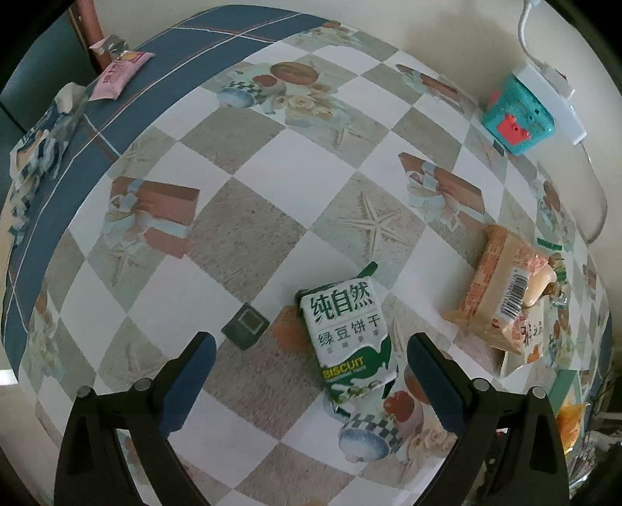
Which object has the greater depth, point column 189, row 418 or point column 172, row 375?

point column 189, row 418

Depth check: which is nearer the camera, point column 452, row 331 or point column 451, row 164?

point column 452, row 331

Camera-wise, point column 360, row 413 or point column 162, row 115, which is closer?

point column 360, row 413

Tell me the distance from the viewpoint to point column 416, row 125. Measure in centimetres.

about 18.5 cm

Distance, point column 452, row 331 to point column 451, row 164? Measure in centimetres.

about 14.9 cm

Could you tell me how far apart point column 360, row 413 and point column 162, row 115 really are? Measure in centimetres.

about 29.6 cm

Report the point-to-point distance between point column 189, row 418 and point column 172, row 375. Measure in centimetres.

about 8.3 cm

